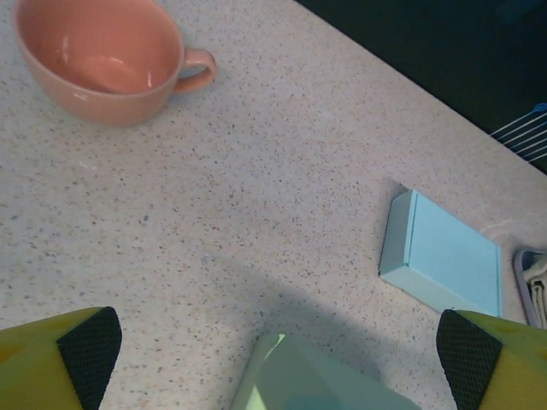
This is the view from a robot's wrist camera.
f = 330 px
the pink cup at (98, 55) depth estimate: 297 millimetres
measured depth of the folded light blue box at (444, 256): 382 millimetres
point (487, 217) vs point (519, 140) nearer camera: point (487, 217)
